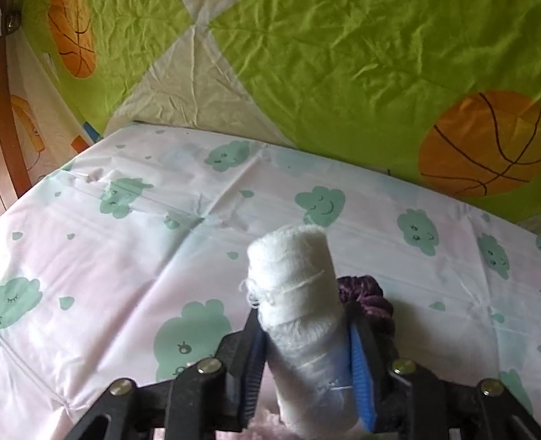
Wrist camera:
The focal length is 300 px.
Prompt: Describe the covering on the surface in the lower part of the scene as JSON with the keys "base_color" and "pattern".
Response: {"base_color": "white", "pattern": "green cloud-like shapes"}

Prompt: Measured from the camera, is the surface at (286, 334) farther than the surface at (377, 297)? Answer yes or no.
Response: no

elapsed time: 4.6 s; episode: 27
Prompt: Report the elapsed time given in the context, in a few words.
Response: 4.6 s

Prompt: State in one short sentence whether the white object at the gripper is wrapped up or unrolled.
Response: The white object is wrapped up into a roll.

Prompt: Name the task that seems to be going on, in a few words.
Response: Gripping a white wrapped roll

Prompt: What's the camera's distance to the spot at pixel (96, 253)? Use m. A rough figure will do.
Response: roughly 0.20 m

